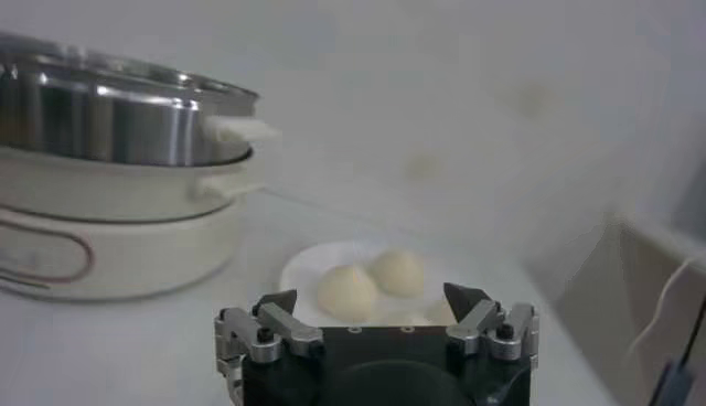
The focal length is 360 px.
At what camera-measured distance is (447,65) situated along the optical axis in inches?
25.54

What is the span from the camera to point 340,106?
703 millimetres

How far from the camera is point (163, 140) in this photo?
0.29m

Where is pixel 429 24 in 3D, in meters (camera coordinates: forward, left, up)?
(0.644, -0.131, 0.329)

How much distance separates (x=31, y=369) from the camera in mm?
246

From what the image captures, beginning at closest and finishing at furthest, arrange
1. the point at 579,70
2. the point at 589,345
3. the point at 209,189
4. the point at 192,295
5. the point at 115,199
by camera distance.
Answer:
the point at 115,199
the point at 209,189
the point at 192,295
the point at 579,70
the point at 589,345

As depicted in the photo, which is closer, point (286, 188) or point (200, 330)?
point (200, 330)

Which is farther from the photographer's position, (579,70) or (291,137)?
(291,137)

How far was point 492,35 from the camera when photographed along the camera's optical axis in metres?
0.62

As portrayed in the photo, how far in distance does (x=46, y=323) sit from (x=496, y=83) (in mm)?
683

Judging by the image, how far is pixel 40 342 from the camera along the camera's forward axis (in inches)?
10.41

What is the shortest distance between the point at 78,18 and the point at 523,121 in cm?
93.4

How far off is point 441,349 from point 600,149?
64.4cm

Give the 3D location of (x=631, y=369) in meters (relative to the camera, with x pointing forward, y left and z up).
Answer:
(0.671, -0.515, -0.297)

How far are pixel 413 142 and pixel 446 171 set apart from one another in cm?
8.3

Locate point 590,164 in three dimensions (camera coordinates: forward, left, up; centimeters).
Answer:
(64.4, -41.9, 8.0)

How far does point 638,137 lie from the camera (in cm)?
62.0

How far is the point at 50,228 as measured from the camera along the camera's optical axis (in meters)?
0.27

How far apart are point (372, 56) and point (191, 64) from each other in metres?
0.38

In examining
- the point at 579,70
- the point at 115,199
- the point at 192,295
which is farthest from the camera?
the point at 579,70

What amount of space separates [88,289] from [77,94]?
0.516 feet

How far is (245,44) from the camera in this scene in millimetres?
717
